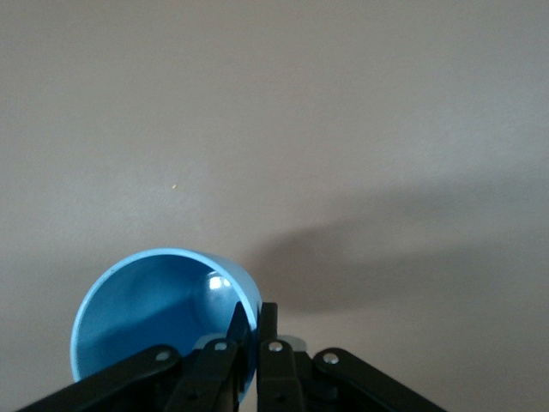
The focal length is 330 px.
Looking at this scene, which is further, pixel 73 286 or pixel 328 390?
pixel 73 286

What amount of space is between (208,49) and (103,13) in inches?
4.21

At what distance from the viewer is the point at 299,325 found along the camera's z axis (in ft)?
1.02

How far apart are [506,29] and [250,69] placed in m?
0.23

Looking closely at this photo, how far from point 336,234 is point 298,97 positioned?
0.432 feet

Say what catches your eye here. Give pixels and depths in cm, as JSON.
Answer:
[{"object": "small light-blue plastic cup", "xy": [155, 310], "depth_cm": 19.7}]

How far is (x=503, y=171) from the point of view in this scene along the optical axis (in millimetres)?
301

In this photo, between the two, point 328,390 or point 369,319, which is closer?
point 328,390

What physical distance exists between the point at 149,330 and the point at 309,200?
175mm

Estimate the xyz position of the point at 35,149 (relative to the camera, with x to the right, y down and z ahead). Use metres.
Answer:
(-0.232, -0.058, 0.316)

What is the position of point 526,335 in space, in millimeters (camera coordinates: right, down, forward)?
(229, 115, 303)

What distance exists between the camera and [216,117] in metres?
0.31

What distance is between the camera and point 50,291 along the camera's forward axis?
319 mm

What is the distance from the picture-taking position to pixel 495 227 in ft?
0.99

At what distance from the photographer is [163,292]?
20.3cm

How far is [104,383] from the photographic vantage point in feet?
0.33

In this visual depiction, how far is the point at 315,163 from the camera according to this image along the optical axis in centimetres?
30.7

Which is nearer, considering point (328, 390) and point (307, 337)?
point (328, 390)
